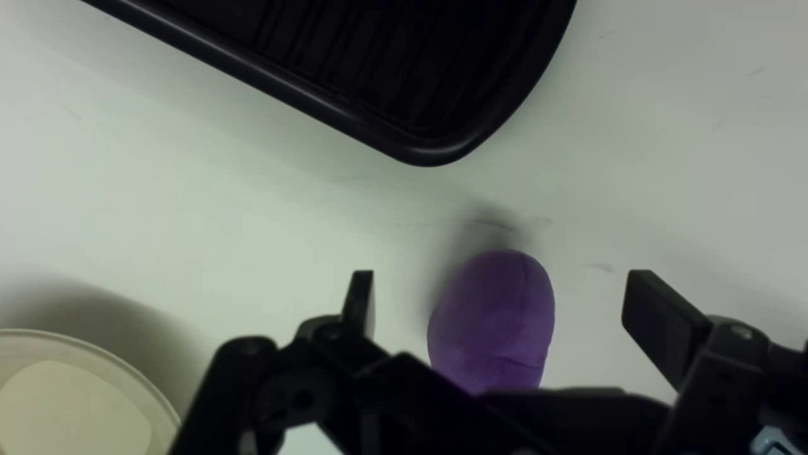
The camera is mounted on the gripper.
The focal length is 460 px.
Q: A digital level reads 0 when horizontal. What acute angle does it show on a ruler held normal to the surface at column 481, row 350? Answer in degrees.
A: 50°
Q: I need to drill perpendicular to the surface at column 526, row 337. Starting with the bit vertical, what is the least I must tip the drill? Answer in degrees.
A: 22°
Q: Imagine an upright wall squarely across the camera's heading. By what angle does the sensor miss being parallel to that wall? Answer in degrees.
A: 75°
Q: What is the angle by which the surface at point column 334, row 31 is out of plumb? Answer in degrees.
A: 89°
